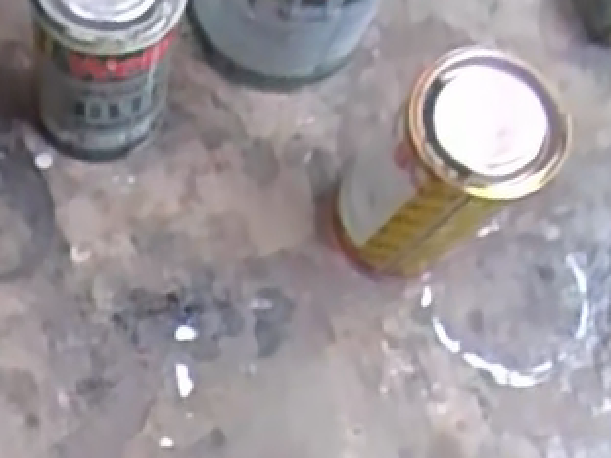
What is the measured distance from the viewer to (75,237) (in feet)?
2.016

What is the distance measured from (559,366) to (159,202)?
0.767 ft

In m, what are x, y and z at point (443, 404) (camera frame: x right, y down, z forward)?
(0.072, 0.095, 0.634)

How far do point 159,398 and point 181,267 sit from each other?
75 millimetres

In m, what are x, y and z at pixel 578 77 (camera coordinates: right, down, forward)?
(0.154, -0.086, 0.732)

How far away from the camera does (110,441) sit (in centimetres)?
58.7

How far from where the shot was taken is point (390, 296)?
2.124 ft

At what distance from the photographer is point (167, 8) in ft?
1.727

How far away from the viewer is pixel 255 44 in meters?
0.645

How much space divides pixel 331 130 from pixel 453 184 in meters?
0.150

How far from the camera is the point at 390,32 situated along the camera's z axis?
0.690 meters

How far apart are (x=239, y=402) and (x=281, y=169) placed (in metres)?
0.135

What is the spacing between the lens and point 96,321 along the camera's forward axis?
0.605 meters

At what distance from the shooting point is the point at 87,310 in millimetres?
606

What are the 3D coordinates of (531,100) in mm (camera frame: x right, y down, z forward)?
(98, -56, 554)

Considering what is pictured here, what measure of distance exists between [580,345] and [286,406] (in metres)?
0.164

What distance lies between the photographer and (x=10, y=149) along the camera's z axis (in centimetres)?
62.1

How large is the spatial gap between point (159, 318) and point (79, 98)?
130 millimetres
